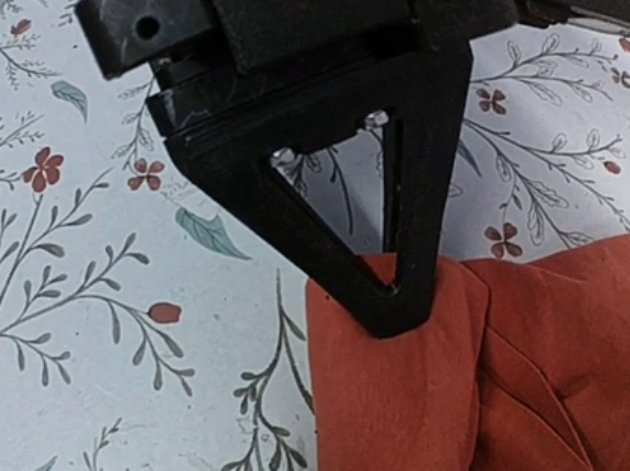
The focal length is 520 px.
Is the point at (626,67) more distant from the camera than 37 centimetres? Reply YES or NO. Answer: NO.
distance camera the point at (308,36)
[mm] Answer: About 68 millimetres.
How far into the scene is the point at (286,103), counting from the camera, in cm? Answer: About 10 centimetres.
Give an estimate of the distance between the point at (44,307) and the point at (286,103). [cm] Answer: About 12 centimetres.
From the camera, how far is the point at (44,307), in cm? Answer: About 16 centimetres.
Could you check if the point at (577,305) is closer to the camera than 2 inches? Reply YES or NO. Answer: NO.
